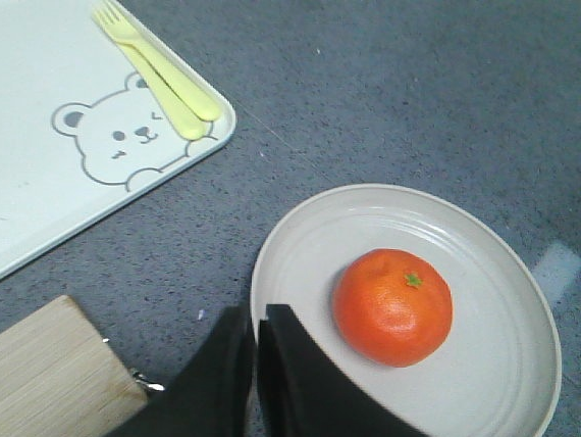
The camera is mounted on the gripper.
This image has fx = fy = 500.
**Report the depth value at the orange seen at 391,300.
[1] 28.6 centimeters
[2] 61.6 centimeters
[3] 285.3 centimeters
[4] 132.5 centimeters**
1

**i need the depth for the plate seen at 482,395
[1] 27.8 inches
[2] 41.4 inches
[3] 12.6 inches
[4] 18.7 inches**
3

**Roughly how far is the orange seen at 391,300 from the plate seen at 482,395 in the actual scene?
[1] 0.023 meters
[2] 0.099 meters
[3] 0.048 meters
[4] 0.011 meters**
2

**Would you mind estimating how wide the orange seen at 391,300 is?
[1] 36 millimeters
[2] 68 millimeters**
2

